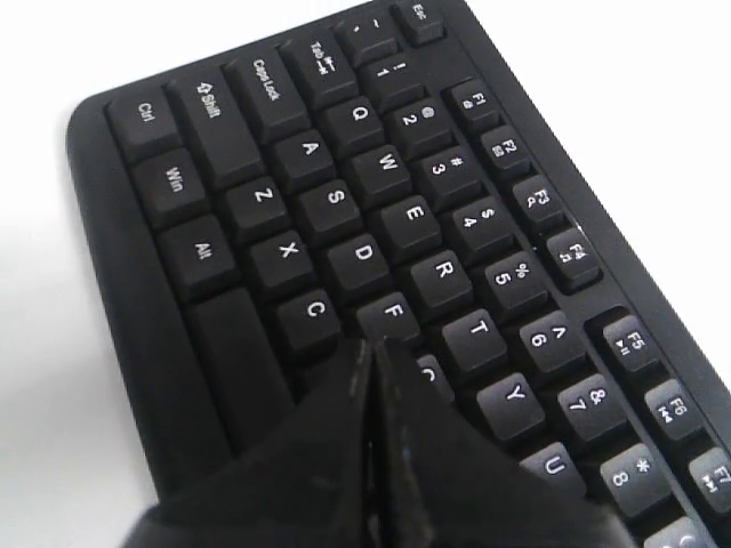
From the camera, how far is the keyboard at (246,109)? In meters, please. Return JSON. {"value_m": 0.176}
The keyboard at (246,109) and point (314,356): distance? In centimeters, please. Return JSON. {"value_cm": 8.1}
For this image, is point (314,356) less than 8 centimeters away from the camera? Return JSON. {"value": false}
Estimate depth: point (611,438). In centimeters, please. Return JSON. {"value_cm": 14.6}
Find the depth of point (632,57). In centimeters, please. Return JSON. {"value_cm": 22.0}
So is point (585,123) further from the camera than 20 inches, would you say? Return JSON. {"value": false}
